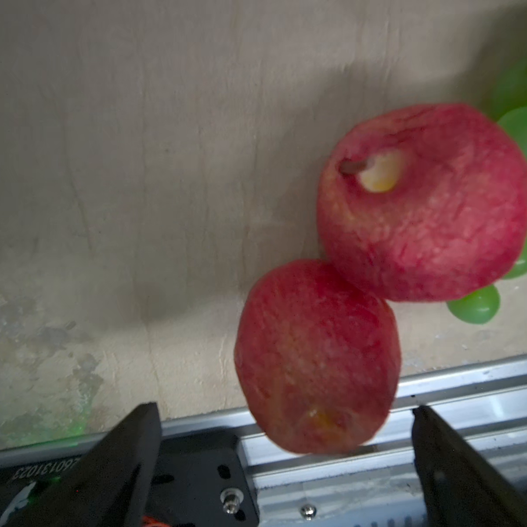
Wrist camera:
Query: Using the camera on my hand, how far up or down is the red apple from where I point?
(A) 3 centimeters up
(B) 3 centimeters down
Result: (A) 3 centimeters up
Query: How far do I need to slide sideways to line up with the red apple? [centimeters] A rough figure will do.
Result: 1 centimeter right.
